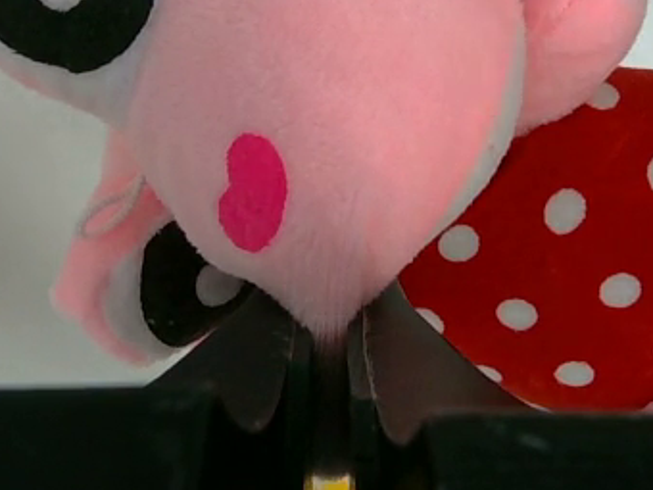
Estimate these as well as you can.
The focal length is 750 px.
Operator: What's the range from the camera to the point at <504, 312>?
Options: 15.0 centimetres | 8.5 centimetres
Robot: 15.0 centimetres
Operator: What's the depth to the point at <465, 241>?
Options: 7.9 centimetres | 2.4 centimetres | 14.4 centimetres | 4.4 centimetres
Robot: 14.4 centimetres
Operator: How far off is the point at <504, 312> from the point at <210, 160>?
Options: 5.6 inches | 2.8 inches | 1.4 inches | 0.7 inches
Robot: 2.8 inches
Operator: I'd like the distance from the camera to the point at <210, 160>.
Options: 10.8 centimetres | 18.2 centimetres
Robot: 10.8 centimetres
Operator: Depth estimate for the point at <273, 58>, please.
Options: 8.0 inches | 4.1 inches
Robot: 4.1 inches
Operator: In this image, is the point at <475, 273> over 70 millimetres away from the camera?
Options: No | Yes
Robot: Yes
